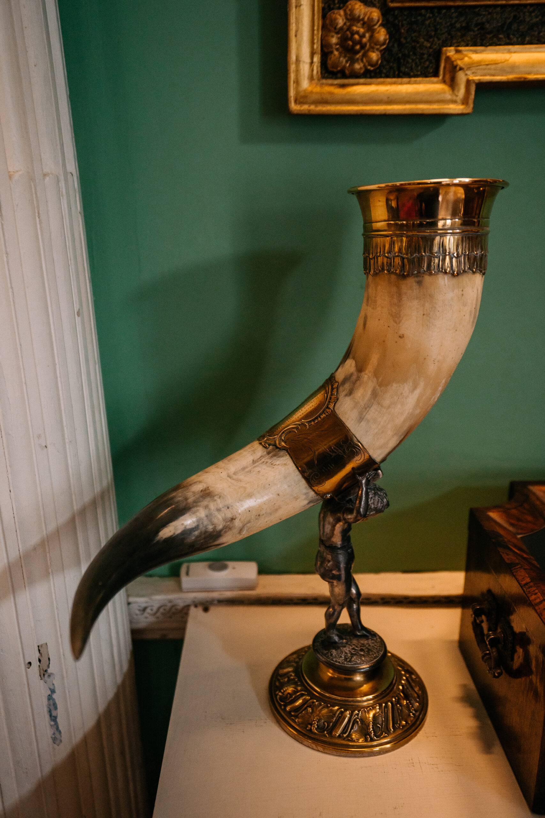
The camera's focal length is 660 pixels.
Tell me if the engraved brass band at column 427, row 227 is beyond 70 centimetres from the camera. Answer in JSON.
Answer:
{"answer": false}
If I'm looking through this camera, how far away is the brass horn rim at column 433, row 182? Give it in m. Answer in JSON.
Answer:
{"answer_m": 0.399}
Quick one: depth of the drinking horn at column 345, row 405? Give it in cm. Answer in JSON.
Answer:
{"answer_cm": 45.3}
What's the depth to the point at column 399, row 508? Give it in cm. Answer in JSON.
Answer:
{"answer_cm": 64.1}
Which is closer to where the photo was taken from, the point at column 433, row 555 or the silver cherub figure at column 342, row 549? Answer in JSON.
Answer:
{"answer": "silver cherub figure at column 342, row 549"}
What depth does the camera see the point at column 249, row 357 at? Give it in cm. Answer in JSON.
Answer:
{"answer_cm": 59.9}
